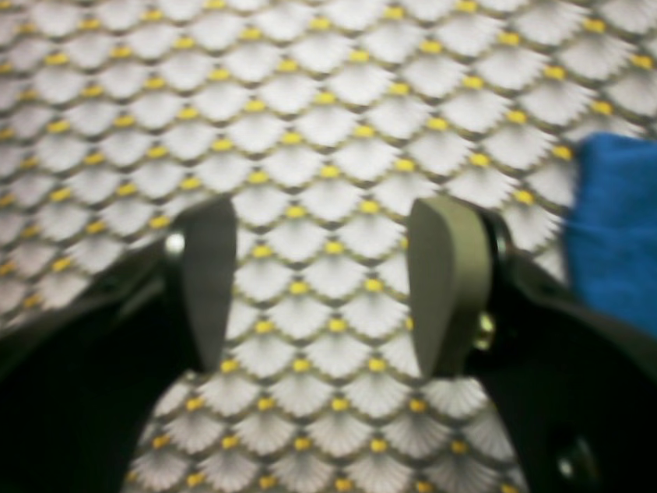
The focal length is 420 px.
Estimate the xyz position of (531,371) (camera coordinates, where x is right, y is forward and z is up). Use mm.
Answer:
(38, 78, -23)

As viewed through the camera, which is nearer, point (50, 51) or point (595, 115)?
point (595, 115)

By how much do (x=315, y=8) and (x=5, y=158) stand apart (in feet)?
0.66

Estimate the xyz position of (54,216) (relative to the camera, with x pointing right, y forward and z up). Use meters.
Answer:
(-0.159, 0.244, 0.017)

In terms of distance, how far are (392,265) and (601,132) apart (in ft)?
0.38

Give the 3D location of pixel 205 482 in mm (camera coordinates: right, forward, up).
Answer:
(-66, 225, -127)

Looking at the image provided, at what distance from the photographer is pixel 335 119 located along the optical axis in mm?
224

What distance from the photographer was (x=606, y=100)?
0.21 metres

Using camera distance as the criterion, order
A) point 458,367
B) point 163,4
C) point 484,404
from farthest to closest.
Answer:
point 163,4 → point 484,404 → point 458,367

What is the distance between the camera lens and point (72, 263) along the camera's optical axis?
241mm

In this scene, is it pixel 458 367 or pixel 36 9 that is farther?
pixel 36 9

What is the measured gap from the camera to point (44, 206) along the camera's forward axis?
24.5 centimetres

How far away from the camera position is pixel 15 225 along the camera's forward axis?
247 mm

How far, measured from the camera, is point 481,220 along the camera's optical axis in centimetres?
8.7

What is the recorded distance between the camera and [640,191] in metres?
0.19

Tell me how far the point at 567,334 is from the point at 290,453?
186mm

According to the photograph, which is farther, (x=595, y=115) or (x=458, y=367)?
(x=595, y=115)

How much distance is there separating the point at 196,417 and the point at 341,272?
11.1cm

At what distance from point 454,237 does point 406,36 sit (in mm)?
175

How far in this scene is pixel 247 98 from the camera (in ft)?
0.76

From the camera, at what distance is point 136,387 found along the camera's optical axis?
0.262 feet

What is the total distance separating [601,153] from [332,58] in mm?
139

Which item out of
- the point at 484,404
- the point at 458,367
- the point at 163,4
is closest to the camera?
the point at 458,367
